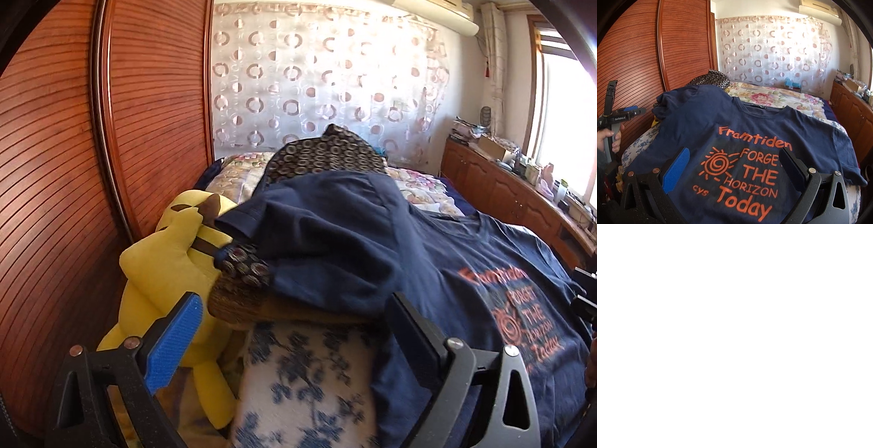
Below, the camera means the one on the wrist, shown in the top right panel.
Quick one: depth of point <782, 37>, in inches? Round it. roughly 54 inches
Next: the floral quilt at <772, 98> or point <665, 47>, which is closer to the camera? point <665, 47>
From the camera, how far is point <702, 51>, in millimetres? roughly 1072 millimetres
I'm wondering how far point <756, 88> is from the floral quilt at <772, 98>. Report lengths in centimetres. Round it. roughly 31 centimetres
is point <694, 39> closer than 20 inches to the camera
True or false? false
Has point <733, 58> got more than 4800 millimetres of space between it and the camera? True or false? false
